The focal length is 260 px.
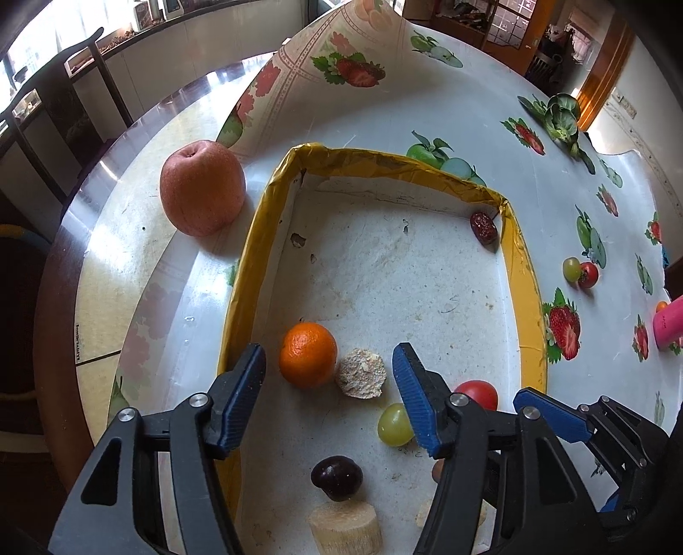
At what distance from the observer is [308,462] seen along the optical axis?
130 millimetres

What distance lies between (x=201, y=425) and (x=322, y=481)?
0.273 ft

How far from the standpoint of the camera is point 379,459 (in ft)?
0.44

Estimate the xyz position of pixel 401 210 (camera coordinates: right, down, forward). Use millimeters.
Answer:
(60, -57, 205)

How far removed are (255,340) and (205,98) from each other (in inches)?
17.33

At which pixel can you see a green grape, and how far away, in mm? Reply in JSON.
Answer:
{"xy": [395, 425], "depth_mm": 126}

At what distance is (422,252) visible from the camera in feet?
0.63

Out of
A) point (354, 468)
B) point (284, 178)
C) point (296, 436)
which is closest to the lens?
point (354, 468)

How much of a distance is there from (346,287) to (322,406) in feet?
0.26

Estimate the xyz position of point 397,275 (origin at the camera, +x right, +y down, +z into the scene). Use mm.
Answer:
(49, -4, 185)

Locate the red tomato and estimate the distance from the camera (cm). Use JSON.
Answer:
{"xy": [478, 393], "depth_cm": 13.0}

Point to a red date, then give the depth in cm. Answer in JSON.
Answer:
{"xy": [483, 228], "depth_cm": 19.0}

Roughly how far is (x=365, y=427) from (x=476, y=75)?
47.8cm

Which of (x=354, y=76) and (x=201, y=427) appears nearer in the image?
(x=201, y=427)

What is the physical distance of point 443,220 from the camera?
20.6cm

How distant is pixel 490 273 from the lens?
0.621 ft

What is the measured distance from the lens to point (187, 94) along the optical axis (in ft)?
1.19

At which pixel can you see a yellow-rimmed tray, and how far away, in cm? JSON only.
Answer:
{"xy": [524, 273], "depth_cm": 15.8}

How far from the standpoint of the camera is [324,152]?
17.2cm

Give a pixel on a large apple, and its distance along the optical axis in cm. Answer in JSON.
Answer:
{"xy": [202, 188], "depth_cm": 15.5}

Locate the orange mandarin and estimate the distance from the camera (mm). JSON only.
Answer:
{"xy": [308, 361], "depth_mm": 128}

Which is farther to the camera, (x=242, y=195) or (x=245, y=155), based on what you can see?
(x=245, y=155)

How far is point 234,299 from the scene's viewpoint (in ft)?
0.40
